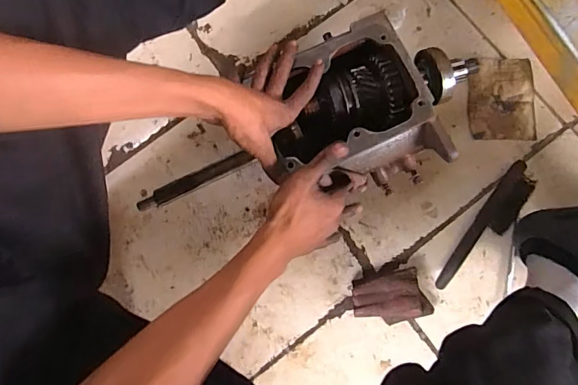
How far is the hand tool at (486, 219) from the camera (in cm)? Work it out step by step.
Edges: (526, 163), (441, 290)
Physical size across the line of sight ~ 23.8 cm
Size in the image = sqrt((526 - 441)**2 + (290 - 163)**2) = 153 px
Focal length ~ 420 px
Depth = focal length * physical size / size in the image = 420 * 23.8 / 153 = 65.3 cm
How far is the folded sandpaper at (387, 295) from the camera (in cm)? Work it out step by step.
Edges: (352, 307), (433, 307)
Physical size across the line of sight ~ 12.5 cm
Size in the image = 433 - 352 = 81 px
Depth = focal length * physical size / size in the image = 420 * 12.5 / 81 = 64.8 cm
